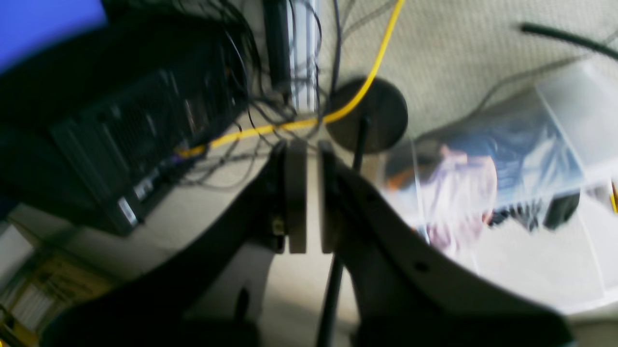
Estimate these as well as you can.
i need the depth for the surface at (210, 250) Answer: 0.063 m
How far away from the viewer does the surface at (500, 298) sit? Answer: 0.050 m
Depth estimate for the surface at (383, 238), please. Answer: 0.065 m
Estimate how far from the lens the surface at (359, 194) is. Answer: 0.083 m
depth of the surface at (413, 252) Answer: 0.062 m
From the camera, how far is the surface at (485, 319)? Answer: 0.039 m
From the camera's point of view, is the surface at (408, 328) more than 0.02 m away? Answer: yes
